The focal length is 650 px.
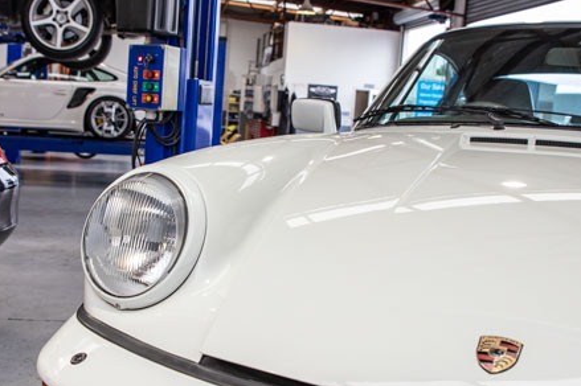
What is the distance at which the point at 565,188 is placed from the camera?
3.96 ft

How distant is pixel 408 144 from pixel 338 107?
82cm

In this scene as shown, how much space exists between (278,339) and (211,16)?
365cm

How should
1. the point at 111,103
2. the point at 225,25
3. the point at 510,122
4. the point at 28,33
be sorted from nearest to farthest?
the point at 510,122, the point at 28,33, the point at 111,103, the point at 225,25

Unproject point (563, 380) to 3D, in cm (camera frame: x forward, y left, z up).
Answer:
(84, -34, -24)

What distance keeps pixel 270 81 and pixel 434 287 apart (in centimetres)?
1806

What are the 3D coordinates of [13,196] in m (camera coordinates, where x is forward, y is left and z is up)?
(2.74, 1.21, -0.01)

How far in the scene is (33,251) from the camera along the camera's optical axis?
14.0 feet

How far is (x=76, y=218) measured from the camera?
562 cm

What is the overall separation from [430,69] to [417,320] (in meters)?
1.41

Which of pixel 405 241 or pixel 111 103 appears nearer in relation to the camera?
pixel 405 241

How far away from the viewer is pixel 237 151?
1519 millimetres

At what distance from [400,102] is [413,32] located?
17.1 meters

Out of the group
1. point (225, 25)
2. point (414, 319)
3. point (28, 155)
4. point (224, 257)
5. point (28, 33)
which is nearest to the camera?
point (414, 319)

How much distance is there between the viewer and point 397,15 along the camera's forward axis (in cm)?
1874

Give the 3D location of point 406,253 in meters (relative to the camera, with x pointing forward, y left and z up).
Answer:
(1.04, -0.18, -0.10)

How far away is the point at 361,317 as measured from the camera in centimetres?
95

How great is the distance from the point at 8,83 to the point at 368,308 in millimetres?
8539

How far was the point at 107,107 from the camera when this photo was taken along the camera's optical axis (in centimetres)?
851

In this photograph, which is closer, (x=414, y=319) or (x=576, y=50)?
(x=414, y=319)

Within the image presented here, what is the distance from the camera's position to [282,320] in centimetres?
99

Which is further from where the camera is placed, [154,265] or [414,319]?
[154,265]

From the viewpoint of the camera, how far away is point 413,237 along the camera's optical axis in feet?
3.51
